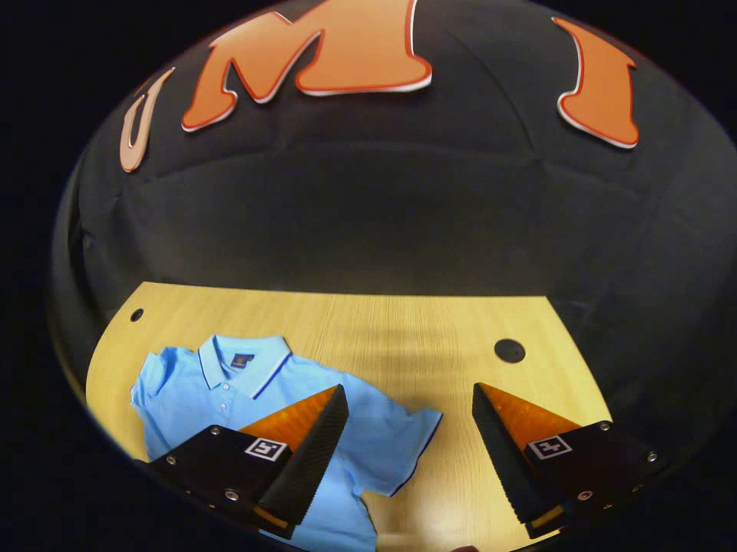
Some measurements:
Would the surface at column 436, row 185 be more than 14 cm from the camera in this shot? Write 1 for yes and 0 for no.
1
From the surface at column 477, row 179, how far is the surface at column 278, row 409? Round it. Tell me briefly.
41 cm
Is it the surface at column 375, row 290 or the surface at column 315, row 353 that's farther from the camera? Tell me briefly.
That's the surface at column 375, row 290.
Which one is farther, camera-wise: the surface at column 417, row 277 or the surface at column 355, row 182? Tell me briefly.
The surface at column 417, row 277 is further away.
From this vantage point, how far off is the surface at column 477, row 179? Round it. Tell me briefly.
Somewhere near 25 cm.
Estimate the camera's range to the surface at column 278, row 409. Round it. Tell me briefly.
Maybe 26 cm.
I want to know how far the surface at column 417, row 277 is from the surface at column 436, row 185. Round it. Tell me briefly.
About 19 cm, straight-line.
